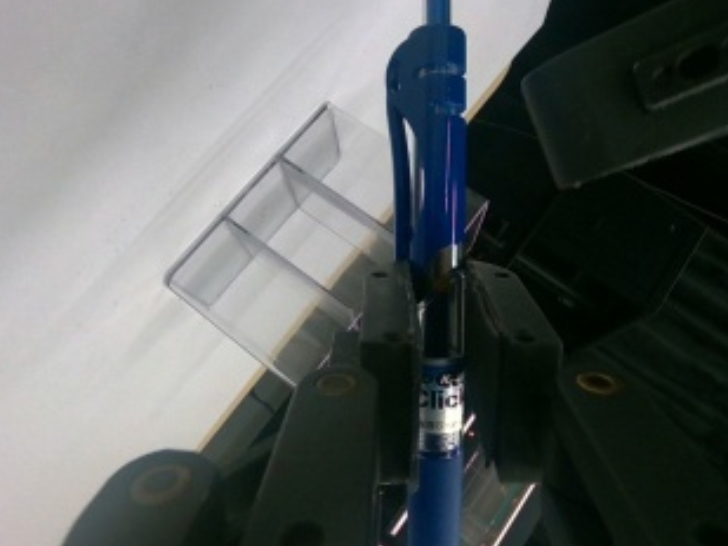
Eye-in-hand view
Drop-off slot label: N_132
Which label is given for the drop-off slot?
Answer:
The drop-off slot is labelled N_132.
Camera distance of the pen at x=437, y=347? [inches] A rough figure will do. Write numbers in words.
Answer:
Four inches.
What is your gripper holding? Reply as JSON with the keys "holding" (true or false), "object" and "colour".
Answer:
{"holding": true, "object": "pen", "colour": "blue"}
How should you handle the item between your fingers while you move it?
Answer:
Keep a firm but gentle grip around its barrel so that it doesn't slip or twist, and avoid pulling on its clip.
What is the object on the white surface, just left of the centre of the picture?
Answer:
It is a clear plastic organizer divided into compartments.
